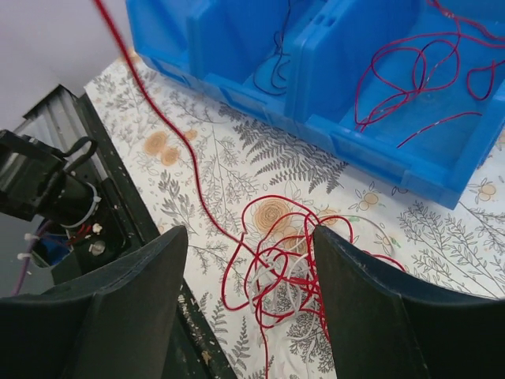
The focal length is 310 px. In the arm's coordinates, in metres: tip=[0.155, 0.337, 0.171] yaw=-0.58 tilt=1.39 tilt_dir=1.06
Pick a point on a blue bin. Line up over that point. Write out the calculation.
Blue bin: at (347, 134)
Where the gripper would land: (312, 293)
Error right in the picture ≈ 0.052 m
Error up in the picture ≈ 0.119 m
Picture right, in the arm's axes = (cos(yaw), sin(yaw)) = (cos(-0.58), sin(-0.58)) = (0.836, -0.548)
Picture up, in the arm's axes = (-sin(yaw), cos(yaw)) = (0.548, 0.836)
Move = error right × picture right + error up × picture up = 0.052 × (0.836, -0.548) + 0.119 × (0.548, 0.836) = (0.109, 0.071) m
Goal = tip + move = (0.155, 0.337) + (0.109, 0.071) = (0.264, 0.408) m
Length of the move = √(0.109² + 0.071²) = 0.130 m
Lined up already (within 0.02 m)? 0.130 ≥ 0.02, so no
